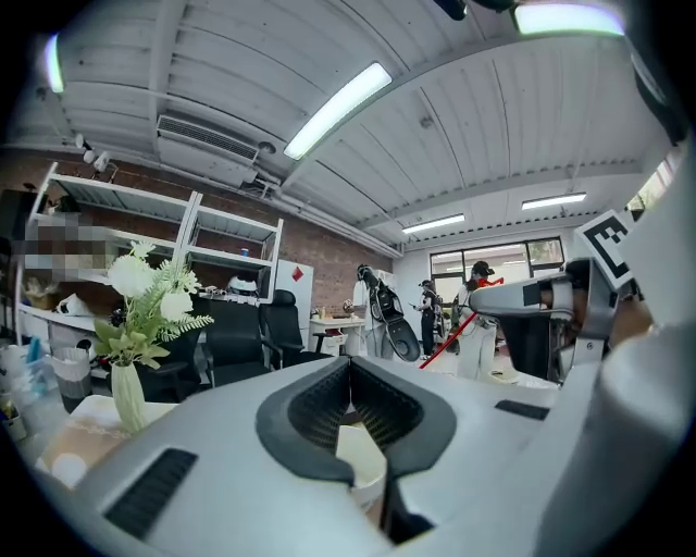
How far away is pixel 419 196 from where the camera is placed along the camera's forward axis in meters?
2.478

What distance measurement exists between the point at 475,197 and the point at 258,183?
3204 mm

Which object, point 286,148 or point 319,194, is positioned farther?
point 319,194

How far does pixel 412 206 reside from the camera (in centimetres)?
270.6

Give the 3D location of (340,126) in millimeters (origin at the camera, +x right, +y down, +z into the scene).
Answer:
(-73, -1463, 1249)

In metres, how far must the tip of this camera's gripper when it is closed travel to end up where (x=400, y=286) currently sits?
4.830

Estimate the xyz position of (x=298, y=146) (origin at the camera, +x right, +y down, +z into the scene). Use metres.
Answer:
(-0.479, -1.267, 1.290)

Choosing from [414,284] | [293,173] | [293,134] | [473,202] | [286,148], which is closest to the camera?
[286,148]

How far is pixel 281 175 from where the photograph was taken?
212.6 centimetres

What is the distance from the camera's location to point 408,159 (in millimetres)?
1770

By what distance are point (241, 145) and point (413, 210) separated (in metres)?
2.718

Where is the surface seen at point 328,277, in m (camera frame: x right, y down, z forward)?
(-0.372, -0.005, 3.099)

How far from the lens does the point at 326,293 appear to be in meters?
3.029

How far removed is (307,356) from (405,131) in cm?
265.3

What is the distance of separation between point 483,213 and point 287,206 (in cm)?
366.9

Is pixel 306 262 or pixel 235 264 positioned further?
pixel 306 262

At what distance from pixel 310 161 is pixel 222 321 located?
1929mm

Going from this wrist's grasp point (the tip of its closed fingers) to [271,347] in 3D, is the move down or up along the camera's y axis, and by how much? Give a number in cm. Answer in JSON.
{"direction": "down", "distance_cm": 50.8}

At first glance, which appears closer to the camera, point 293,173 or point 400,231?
point 293,173

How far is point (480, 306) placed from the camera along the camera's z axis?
13.4cm

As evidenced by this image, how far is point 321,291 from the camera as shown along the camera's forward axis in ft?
9.654

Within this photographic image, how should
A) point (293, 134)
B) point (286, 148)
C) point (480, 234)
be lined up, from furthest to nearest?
point (480, 234) → point (293, 134) → point (286, 148)

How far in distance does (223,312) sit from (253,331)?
0.989 feet

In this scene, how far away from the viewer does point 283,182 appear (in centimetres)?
213.2

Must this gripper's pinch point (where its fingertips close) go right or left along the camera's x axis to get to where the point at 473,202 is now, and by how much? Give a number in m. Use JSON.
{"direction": "right", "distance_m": 2.250}

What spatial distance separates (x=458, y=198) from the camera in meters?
2.136

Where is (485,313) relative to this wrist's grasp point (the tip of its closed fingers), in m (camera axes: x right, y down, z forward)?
(0.130, -0.017, 0.026)
